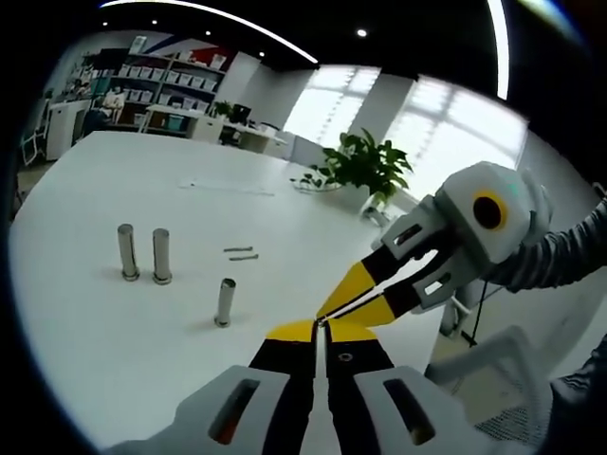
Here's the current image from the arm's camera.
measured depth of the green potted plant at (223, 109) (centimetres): 255.2
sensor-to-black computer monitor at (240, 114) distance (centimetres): 302.8
